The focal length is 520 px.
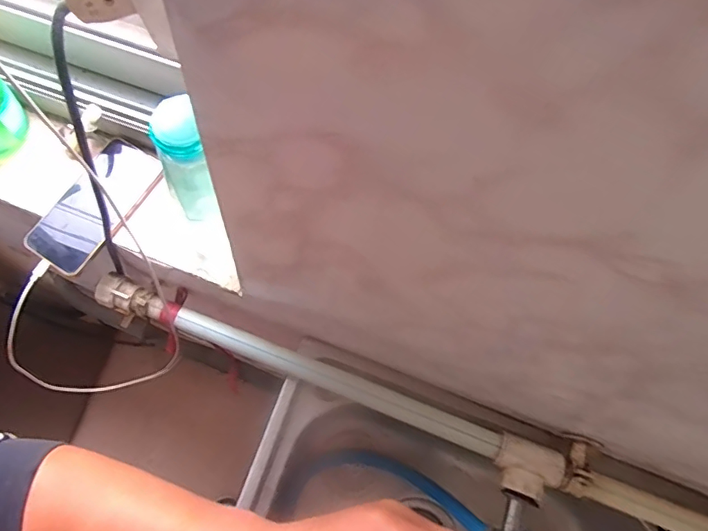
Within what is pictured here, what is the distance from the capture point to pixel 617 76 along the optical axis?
0.473ft

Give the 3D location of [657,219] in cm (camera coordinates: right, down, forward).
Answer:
(9.9, -1.6, 19.2)

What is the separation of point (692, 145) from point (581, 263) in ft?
0.284

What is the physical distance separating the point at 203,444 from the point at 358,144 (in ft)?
4.779

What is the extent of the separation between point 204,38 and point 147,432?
1.452 metres

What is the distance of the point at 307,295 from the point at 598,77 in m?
0.315

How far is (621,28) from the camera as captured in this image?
13.1cm

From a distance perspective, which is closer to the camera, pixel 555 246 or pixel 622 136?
pixel 622 136

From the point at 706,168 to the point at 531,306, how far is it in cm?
13.9

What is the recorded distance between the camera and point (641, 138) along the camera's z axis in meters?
0.162

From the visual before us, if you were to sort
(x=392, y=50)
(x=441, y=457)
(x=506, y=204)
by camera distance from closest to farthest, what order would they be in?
(x=392, y=50), (x=506, y=204), (x=441, y=457)

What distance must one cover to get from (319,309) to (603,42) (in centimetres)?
35.1

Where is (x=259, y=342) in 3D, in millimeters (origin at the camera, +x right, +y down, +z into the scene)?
(-107, 84, 560)

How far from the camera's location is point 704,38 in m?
0.129

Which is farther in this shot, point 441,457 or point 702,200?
point 441,457

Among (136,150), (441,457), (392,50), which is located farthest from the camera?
(441,457)

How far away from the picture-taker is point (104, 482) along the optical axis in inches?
11.32

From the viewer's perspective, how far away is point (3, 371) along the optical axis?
3.101 feet

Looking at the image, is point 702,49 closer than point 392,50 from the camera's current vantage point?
Yes

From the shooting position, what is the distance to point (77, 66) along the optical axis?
20.29 inches

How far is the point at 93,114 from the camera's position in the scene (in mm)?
514

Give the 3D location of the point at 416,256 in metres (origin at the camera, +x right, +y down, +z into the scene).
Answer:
(0.031, -0.005, 0.285)

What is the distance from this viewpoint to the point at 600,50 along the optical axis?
0.451 feet
